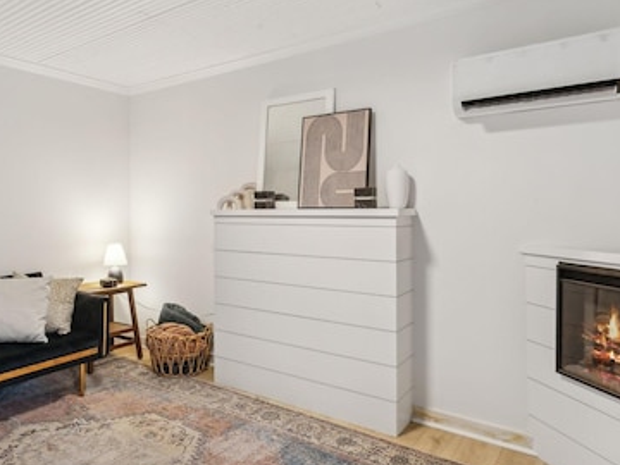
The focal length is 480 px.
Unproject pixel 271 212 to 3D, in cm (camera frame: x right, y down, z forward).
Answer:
(-29, -14, 332)

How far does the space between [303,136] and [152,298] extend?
2230 mm

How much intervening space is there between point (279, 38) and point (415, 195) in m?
1.48

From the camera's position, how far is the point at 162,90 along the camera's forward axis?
14.3 ft

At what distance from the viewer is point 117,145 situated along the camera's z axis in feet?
14.6

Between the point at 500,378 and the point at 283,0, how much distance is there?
2.54 metres

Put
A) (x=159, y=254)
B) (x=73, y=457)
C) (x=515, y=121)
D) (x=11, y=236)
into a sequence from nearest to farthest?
1. (x=73, y=457)
2. (x=515, y=121)
3. (x=11, y=236)
4. (x=159, y=254)

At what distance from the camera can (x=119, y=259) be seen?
4.15m

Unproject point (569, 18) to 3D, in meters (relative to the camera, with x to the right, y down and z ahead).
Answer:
(1.32, -1.13, 2.78)

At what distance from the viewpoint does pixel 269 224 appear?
3.34 m

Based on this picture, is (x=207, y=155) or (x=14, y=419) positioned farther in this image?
(x=207, y=155)

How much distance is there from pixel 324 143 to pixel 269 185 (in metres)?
0.57

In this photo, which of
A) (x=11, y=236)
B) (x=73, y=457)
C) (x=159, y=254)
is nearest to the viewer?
(x=73, y=457)

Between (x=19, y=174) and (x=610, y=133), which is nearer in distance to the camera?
(x=610, y=133)

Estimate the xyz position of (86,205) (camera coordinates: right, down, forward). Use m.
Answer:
(-2.09, -0.25, 4.17)

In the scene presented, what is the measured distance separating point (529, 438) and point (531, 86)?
6.22 ft

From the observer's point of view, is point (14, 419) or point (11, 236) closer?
point (14, 419)

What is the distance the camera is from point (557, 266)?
8.78 ft

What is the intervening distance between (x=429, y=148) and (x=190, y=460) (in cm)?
230

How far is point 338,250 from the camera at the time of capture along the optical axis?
3.10m

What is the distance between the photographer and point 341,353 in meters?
3.12

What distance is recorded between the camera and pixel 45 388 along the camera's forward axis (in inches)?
128

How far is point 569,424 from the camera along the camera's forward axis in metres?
2.65
